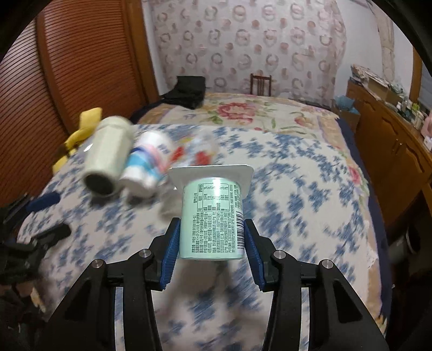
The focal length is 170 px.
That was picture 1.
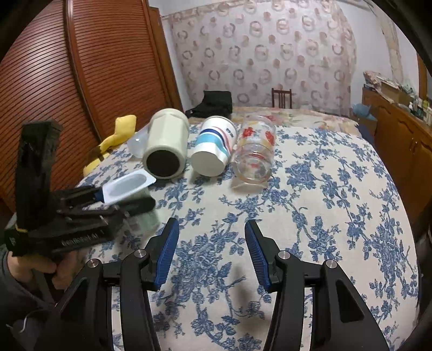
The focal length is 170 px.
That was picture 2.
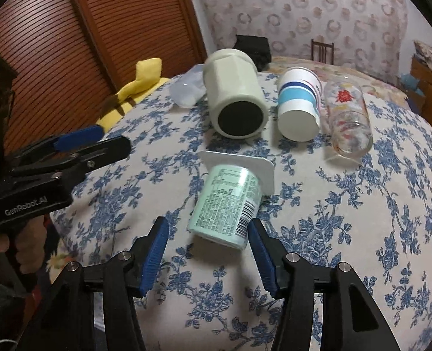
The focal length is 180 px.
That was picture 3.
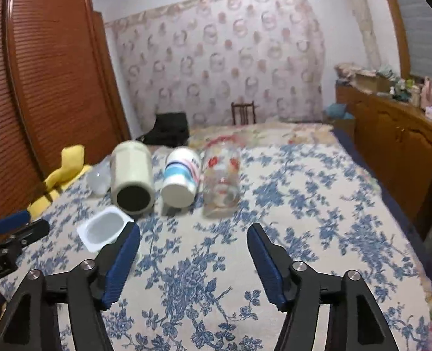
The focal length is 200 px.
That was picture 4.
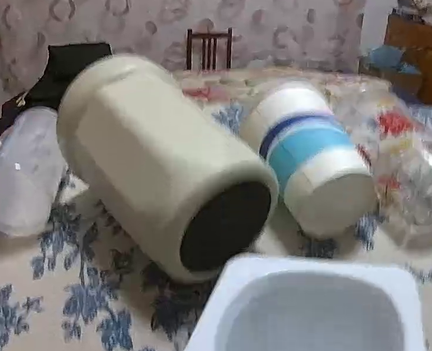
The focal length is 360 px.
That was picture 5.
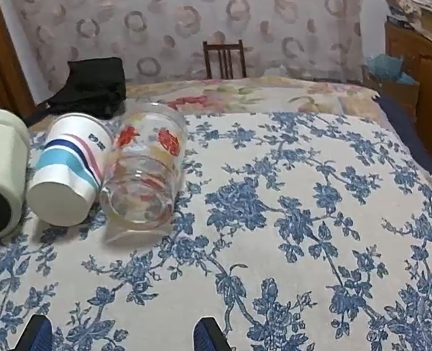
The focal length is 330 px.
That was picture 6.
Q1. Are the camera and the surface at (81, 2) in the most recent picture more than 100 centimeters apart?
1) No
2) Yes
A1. 2

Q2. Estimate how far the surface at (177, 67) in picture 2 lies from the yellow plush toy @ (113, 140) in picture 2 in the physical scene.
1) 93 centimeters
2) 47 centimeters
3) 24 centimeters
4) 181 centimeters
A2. 4

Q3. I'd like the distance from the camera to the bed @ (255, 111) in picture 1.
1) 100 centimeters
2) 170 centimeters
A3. 1

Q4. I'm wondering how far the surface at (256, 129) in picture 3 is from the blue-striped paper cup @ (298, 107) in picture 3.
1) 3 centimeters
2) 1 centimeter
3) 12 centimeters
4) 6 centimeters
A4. 4

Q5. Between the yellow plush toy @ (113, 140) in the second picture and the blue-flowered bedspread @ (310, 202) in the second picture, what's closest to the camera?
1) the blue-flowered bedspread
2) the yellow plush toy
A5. 1

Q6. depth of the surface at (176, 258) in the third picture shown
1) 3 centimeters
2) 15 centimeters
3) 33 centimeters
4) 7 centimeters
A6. 2

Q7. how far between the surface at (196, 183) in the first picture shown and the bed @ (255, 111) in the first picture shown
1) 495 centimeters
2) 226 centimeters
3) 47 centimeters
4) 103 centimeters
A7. 4

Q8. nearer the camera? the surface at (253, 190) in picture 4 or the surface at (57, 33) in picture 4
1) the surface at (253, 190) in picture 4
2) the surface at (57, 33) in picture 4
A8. 1

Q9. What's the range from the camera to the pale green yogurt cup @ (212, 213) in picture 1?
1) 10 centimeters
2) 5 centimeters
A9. 1

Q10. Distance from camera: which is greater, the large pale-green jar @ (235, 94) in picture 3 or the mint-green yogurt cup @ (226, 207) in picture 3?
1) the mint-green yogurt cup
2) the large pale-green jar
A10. 2

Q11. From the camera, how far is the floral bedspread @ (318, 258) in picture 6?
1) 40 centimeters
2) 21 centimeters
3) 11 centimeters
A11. 2

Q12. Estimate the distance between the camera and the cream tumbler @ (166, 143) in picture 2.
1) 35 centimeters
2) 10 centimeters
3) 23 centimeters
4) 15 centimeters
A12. 3

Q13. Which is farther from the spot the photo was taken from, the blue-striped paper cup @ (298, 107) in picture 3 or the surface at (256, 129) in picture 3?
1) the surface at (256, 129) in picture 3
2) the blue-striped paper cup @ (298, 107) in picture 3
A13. 1

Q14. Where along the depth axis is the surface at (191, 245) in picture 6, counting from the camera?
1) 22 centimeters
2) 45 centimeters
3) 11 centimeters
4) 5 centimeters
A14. 1

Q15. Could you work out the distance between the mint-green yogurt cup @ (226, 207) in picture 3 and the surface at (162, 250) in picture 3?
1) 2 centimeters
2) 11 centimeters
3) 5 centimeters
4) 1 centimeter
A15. 3

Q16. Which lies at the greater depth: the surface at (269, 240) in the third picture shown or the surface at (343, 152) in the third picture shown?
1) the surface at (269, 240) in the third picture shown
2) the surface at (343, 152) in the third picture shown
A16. 2

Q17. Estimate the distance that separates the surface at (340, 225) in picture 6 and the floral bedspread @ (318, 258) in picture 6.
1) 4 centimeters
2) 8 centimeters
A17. 1

